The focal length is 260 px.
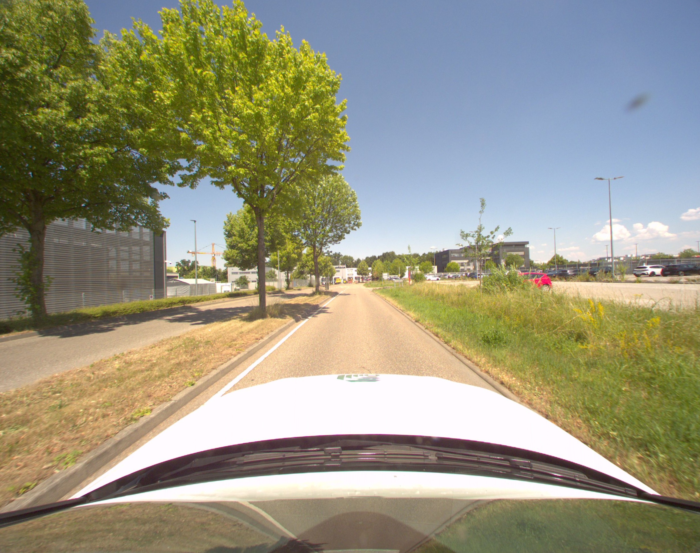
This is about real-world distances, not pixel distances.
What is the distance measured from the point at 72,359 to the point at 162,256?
28.2 m

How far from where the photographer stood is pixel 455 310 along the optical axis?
368 inches

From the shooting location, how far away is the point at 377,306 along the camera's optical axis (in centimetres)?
1375

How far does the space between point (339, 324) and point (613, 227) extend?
103 ft

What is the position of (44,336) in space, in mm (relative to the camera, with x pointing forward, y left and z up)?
(7174, 8496, -1667)

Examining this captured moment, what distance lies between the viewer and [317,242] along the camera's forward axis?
791 inches

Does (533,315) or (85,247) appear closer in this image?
(533,315)

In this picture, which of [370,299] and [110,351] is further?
[370,299]

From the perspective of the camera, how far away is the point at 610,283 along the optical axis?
75.4ft

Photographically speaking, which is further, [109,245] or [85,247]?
[109,245]

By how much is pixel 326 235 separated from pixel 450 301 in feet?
35.9

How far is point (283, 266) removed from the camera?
34.8m

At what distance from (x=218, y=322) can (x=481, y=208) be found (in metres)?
12.1

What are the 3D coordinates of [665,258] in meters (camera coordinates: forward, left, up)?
(44.28, -52.53, 2.70)

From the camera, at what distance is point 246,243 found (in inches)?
907

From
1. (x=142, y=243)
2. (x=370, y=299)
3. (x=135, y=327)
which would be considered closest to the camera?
(x=135, y=327)

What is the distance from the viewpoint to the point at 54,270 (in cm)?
1828

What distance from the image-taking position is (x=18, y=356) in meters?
5.40

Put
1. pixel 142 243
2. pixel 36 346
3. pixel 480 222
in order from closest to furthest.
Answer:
pixel 36 346
pixel 480 222
pixel 142 243

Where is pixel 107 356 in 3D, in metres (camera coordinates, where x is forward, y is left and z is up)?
(5.32, 5.02, -1.63)

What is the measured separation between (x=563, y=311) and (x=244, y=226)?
2346 cm

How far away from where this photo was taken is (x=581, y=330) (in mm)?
4767

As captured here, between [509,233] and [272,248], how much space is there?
20728 millimetres
